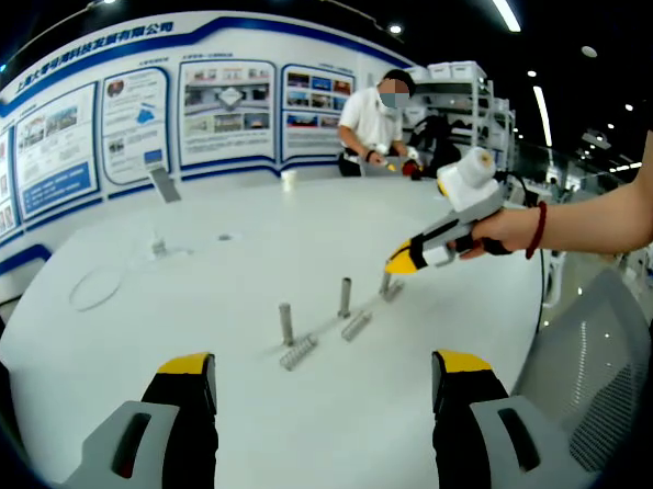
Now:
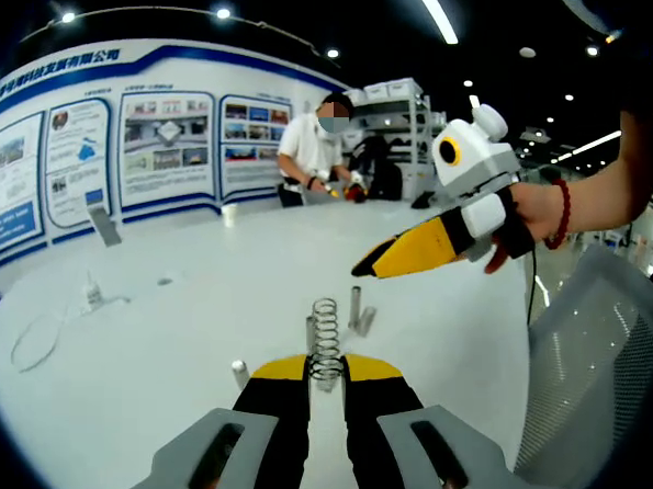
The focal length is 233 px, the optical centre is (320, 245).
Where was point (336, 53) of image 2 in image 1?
[399, 29]
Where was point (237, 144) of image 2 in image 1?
[299, 111]
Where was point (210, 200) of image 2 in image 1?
[270, 162]
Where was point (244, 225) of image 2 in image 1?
[301, 192]
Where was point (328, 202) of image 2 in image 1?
[386, 175]
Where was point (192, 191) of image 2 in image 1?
[253, 153]
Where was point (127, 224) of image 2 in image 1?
[187, 181]
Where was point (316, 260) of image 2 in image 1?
[364, 232]
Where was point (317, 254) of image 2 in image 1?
[366, 227]
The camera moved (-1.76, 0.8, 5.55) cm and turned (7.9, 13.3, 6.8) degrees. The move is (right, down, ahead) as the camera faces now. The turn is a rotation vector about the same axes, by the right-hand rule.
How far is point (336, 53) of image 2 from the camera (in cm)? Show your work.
Same point in image 1: (399, 29)
Lens distortion: too large to triangulate
Estimated depth ≈ 222.9 cm
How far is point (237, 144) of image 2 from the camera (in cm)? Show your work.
Same point in image 1: (299, 111)
Lens distortion: too large to triangulate
Estimated depth ≈ 218.0 cm
